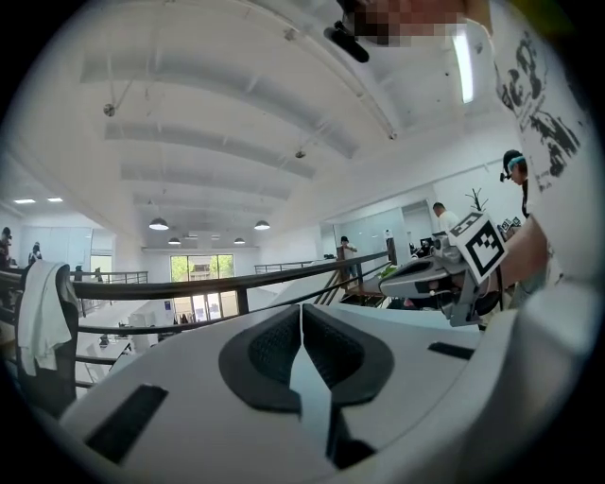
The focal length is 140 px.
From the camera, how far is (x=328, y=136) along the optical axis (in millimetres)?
2955

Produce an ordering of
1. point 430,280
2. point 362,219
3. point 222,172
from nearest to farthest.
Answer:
point 430,280 → point 222,172 → point 362,219

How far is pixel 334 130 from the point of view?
2.801 m

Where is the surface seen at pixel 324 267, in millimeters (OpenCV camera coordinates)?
(219, 270, 1276)

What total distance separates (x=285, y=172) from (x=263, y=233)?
3498 mm

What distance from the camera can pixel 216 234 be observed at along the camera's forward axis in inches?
223.87

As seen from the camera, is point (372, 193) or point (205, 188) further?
point (205, 188)

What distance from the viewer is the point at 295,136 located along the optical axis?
292.1 cm

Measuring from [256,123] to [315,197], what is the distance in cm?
287.4

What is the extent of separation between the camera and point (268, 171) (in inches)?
162.78

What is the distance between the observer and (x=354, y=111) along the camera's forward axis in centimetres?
219.9

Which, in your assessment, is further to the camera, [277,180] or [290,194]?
[290,194]

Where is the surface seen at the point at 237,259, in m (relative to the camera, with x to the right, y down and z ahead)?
(-2.761, 0.960, 5.901)

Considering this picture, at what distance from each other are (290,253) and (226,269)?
285.0 centimetres

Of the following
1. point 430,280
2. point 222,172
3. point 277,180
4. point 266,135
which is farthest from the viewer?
point 277,180

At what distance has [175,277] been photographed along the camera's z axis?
15.281 ft

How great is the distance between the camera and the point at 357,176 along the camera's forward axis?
3564 millimetres

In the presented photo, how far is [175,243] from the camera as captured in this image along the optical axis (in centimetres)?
477.3

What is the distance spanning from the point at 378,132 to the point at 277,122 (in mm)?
2384

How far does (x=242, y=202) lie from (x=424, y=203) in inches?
263.77

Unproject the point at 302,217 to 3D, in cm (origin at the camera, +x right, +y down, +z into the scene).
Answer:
(4.4, -72.9, 519.5)

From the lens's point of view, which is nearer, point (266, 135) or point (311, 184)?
point (266, 135)

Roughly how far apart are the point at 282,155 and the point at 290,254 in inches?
144.43
